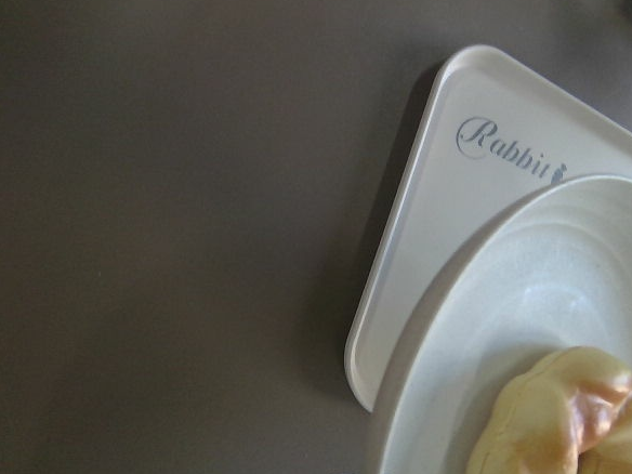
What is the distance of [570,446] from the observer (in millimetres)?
173

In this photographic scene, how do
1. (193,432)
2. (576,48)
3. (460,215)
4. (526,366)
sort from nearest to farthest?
1. (526,366)
2. (193,432)
3. (460,215)
4. (576,48)

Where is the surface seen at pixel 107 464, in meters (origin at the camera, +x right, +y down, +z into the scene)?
(-0.105, 0.115, 0.256)

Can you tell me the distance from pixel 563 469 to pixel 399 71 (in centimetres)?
23.4

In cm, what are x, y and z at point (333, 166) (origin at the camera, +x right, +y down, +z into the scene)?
(1.1, -4.2, 30.0)

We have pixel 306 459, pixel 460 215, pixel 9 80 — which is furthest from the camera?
pixel 460 215

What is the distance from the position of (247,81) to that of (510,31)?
18.4 cm

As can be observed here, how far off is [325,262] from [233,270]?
54 millimetres

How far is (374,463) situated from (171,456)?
0.17 m

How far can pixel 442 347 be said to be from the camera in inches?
7.10

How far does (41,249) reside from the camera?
0.815ft

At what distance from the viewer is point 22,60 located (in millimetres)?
243

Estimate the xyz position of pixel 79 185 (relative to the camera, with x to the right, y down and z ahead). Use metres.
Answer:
(-0.118, -0.026, 0.253)

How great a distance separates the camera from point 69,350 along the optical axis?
25.1 centimetres

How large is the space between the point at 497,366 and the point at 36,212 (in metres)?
0.22

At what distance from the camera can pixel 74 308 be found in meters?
0.25

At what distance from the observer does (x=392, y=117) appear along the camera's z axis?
31.1cm

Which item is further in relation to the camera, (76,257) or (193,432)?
(193,432)

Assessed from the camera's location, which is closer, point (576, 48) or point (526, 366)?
point (526, 366)

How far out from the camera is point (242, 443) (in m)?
0.28

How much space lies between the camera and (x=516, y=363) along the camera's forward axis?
0.20 m

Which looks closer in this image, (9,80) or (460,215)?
(9,80)

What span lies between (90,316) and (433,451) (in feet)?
0.58
